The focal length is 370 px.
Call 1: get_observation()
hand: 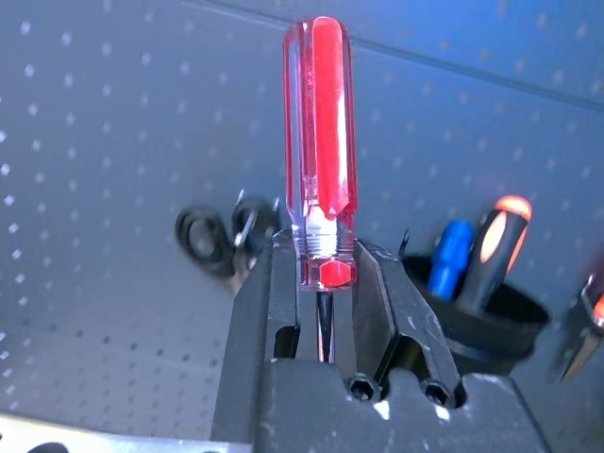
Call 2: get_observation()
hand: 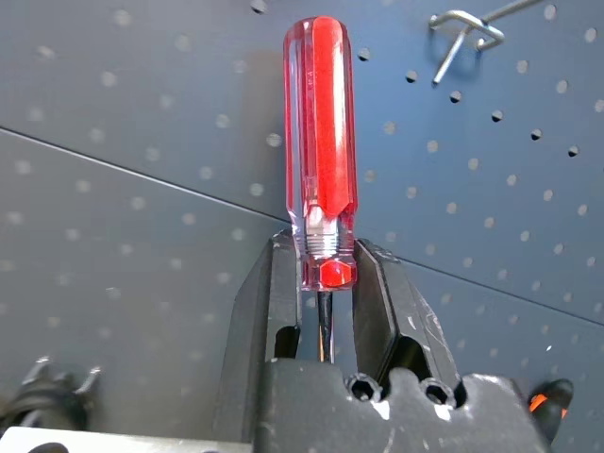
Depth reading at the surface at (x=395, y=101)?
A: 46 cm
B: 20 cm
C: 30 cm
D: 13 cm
B
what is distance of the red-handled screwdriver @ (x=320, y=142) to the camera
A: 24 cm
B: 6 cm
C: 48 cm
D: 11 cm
D
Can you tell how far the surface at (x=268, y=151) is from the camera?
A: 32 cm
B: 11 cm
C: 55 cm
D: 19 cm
D
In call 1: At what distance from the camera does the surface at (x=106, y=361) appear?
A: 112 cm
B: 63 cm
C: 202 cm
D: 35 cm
D
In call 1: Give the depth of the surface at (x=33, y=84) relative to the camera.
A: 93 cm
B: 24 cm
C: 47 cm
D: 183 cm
B
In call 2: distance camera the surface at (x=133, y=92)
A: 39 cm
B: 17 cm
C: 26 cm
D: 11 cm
B
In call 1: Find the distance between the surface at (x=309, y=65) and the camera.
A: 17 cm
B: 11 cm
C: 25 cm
B
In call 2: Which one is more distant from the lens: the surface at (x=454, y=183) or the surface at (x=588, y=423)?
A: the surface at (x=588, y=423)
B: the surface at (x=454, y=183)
A
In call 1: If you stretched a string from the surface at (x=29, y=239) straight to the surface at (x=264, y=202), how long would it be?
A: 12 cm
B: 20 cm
B
